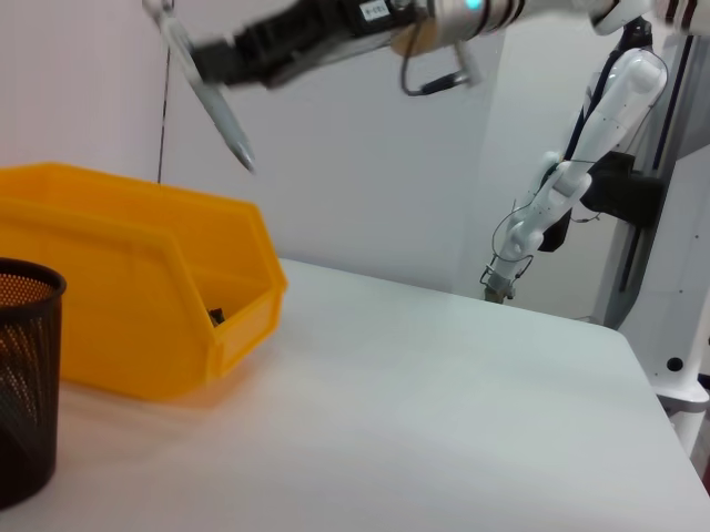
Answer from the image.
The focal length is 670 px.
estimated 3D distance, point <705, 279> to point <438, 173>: 1.347 m
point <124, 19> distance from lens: 0.749 m
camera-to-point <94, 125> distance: 0.726 m
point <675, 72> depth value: 1.857 m
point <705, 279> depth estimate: 1.840 m
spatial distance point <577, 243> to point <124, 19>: 2.081 m
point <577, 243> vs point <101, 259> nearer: point <101, 259>
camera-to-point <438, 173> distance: 0.808 m
